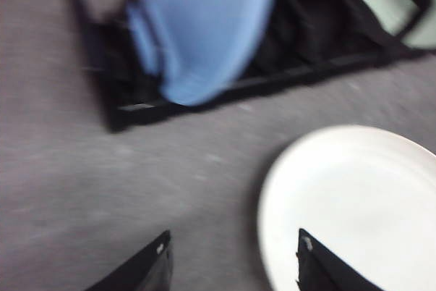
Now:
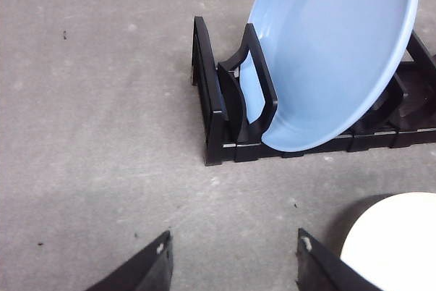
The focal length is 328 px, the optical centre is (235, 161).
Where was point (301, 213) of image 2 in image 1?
[223, 170]
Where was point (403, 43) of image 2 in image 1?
out of view
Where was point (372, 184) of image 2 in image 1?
[292, 126]
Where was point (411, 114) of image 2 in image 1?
[324, 46]
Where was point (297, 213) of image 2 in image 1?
[220, 171]
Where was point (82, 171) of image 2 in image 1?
out of view
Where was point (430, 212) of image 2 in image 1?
[349, 145]
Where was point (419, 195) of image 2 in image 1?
[336, 130]
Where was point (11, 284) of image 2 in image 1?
out of view
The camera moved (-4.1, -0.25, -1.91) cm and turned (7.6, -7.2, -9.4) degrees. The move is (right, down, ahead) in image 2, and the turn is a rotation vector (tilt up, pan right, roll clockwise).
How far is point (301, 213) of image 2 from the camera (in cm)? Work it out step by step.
Match in image 1: (223, 170)
Lens distortion: small
With the camera's turn undone = (223, 170) rotated by (-7.6, 7.2, 9.4) degrees = (259, 215)
Disparity in x = 259 - 301 = -42 px
Pixels from centre = 259 - 235 = 24 px
Depth = (focal length * move right - pixels from centre * move ahead) / disparity = (328 * (-4.1) - 24 * (-1.91)) / (-42) = (-1344.8 - (-45.84)) / (-42) = -1298.96 / (-42) = 30.9 cm
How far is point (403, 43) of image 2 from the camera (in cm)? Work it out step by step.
Match in image 1: out of view, so can't triangulate
Depth: about 20.6 cm
